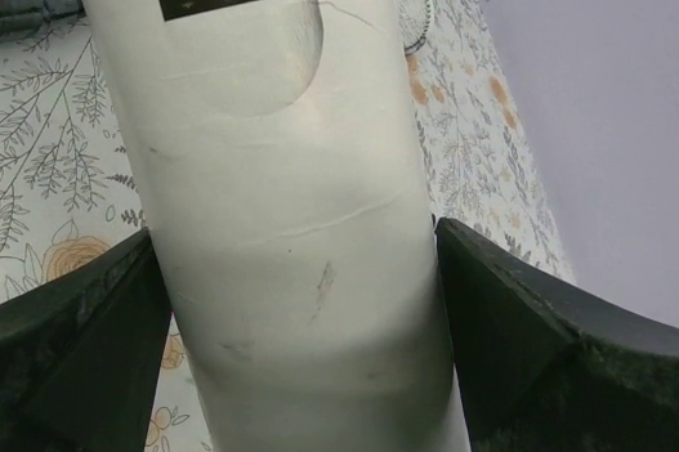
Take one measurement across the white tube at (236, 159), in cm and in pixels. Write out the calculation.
True size ≈ 5.6 cm
Opposite edges: (135, 177), (412, 130)
Apparent size = sqrt((412 - 135)^2 + (177 - 130)^2) = 281 px
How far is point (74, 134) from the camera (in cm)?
29.5
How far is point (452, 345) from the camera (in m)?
0.13
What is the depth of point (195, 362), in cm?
12.0
